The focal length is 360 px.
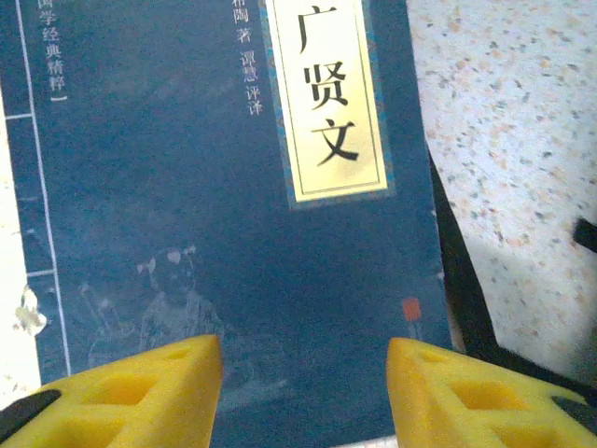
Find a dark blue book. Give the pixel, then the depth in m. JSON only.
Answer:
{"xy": [187, 187], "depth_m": 0.117}

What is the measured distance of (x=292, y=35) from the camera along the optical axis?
0.390 ft

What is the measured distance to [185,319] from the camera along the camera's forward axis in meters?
0.114

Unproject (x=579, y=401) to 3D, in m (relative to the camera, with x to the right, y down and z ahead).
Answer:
(0.048, 0.031, 0.062)

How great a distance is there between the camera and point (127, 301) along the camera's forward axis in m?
0.113

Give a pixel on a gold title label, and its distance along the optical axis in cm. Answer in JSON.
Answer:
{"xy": [326, 93], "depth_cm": 11.9}

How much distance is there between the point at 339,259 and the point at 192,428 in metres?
0.067

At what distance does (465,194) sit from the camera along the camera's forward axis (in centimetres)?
14.0

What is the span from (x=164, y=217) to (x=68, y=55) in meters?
0.060

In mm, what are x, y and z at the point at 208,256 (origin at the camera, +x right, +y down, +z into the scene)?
(-29, 10, 116)

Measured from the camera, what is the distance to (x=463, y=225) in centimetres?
13.9

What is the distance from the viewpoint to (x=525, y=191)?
0.474 ft

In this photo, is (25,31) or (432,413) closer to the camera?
(432,413)

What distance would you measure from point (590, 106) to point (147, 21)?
176mm

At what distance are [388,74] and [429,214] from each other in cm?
4.9

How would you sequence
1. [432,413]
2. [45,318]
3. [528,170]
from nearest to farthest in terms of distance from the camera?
[432,413] → [45,318] → [528,170]

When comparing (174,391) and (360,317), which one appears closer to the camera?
(174,391)

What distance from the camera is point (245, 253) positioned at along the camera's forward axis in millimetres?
118

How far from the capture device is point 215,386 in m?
0.089
